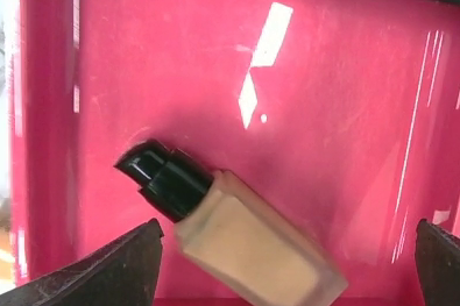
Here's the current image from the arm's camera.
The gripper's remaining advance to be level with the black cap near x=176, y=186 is 2.2 cm.
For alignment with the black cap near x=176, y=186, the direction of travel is left.
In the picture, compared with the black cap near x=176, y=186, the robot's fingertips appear lower.
